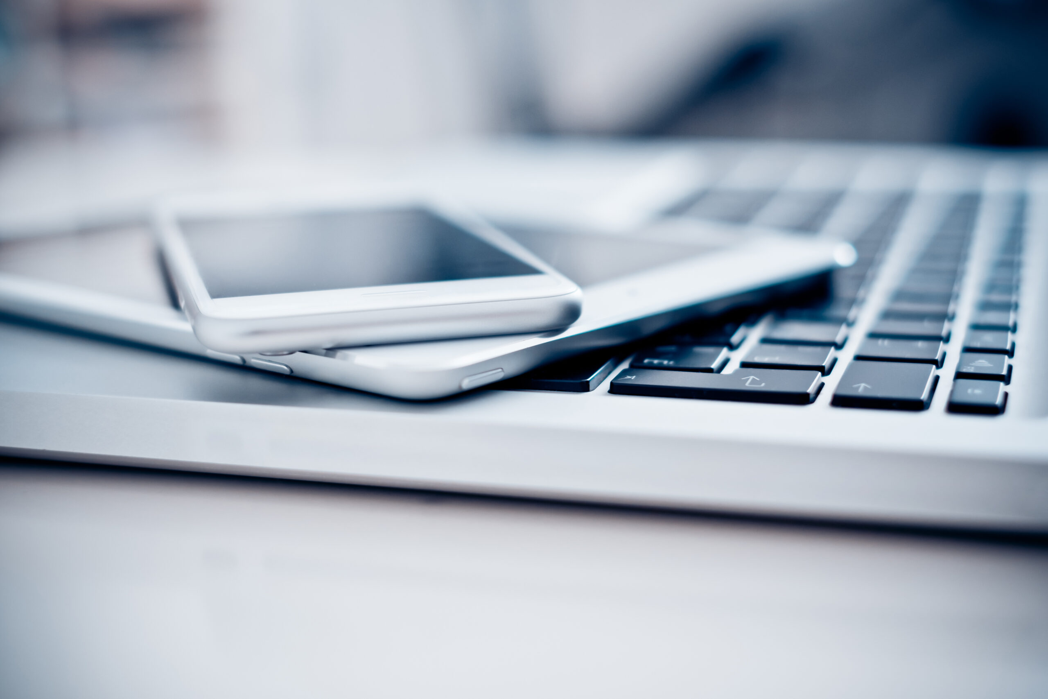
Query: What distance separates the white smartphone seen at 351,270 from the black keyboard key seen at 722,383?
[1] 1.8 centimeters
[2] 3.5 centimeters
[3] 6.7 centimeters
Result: 3
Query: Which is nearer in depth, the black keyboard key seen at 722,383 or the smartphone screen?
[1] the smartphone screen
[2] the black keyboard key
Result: 2
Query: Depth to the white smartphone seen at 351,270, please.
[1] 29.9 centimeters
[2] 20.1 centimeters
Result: 2
